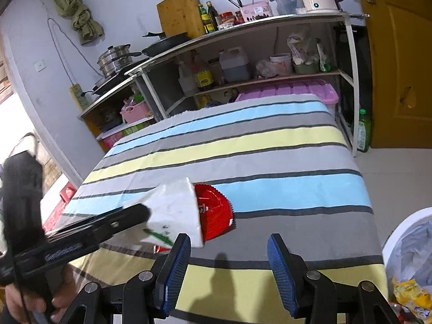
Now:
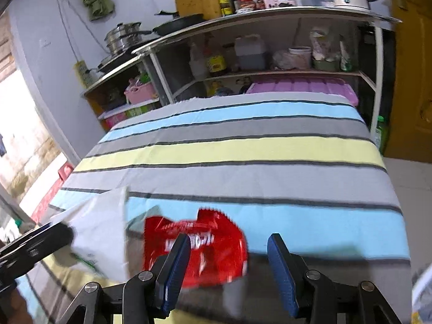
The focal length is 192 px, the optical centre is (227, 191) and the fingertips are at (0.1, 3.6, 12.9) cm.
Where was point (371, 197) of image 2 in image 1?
[329, 166]
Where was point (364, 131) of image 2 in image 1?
[328, 119]
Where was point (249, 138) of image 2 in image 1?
[233, 137]
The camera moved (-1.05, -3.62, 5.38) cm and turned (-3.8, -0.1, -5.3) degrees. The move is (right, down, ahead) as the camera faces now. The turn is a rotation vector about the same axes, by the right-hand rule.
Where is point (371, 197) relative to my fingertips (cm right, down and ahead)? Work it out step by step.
Match in image 1: (329, 166)
Lens distortion: too large to triangulate
Depth by eye: about 13.7 cm
Right of the camera: about 12.9 cm
Down from the camera: about 0.6 cm
From the fingertips = (right, down, depth) - fingertips = (12.9, 0.6, 13.7) - (0.1, 3.6, 12.9) = (12.8, -3.0, 0.8) cm
Between the fingers? no
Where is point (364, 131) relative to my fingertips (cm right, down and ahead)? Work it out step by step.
Match in image 1: (328, 119)
Lens distortion: too large to triangulate
Depth by eye: about 19.9 cm
Right of the camera: about 18.3 cm
Down from the camera: about -8.0 cm
From the fingertips = (right, down, depth) - fingertips = (18.3, -8.0, 19.9) - (0.1, 3.6, 12.9) = (18.2, -11.6, 7.0) cm
Between the fingers? no
